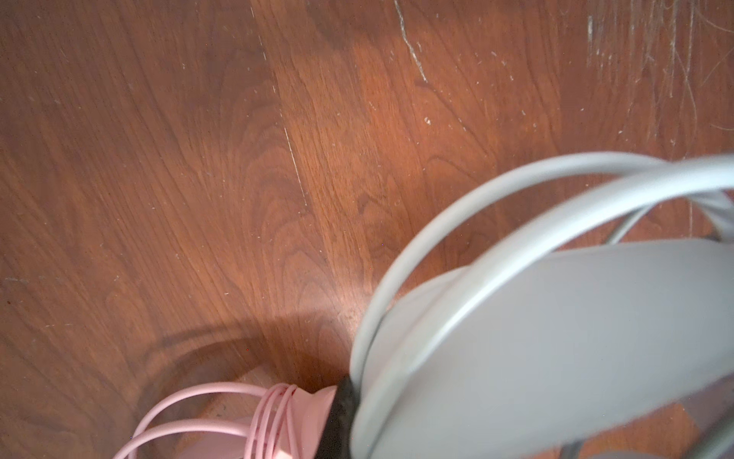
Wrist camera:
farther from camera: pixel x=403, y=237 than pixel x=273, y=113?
Yes.
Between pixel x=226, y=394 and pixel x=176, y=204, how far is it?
Roughly 15 cm in a straight line.
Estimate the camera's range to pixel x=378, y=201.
20 cm or so.
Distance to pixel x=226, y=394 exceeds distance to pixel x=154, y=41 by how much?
It's 5 cm farther away.
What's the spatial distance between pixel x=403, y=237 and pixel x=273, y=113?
13 cm or so.
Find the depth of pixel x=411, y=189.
It's 20 cm away.
